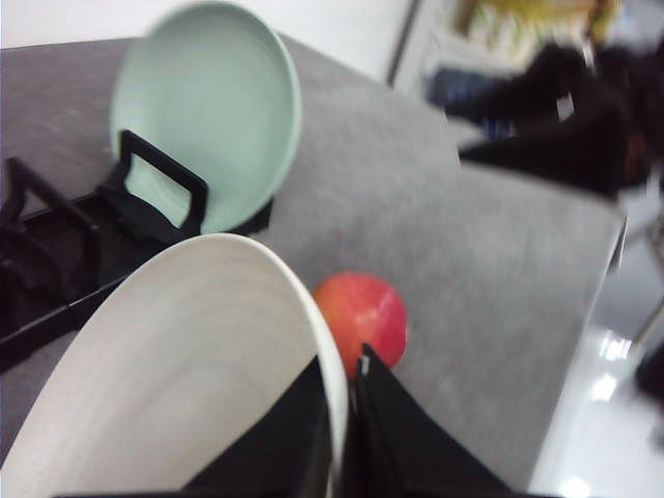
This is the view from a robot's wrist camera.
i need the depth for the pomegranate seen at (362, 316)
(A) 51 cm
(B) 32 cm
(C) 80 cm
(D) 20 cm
B
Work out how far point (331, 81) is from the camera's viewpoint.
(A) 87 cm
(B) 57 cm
A
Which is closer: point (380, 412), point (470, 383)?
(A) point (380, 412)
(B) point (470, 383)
A
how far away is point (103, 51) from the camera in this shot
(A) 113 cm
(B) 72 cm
B
